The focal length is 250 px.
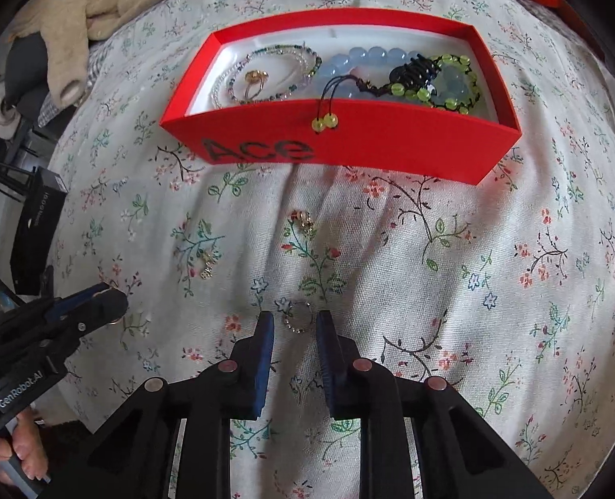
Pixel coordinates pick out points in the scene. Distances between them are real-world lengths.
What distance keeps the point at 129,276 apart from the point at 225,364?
5.44 inches

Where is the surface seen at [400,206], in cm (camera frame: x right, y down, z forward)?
(4.9, -2.3, 12.3)

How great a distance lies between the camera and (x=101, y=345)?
14.3cm

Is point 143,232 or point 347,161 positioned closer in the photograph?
point 347,161

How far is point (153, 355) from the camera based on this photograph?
0.441ft

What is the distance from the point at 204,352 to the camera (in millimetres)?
132

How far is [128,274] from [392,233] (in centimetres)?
18.9

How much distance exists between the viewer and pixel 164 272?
15.1 centimetres

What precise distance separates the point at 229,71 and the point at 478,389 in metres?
0.25

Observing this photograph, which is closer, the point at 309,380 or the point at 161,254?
the point at 309,380

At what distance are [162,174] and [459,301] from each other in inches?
8.48

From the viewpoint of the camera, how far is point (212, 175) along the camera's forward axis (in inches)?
6.25

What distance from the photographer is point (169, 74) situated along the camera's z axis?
19.5cm

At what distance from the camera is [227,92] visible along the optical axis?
129mm

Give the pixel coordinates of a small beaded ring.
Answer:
(298, 317)

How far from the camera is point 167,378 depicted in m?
0.13

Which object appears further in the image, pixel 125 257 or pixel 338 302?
pixel 125 257

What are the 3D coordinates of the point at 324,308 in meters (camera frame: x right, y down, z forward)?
(0.009, 0.031, 0.125)
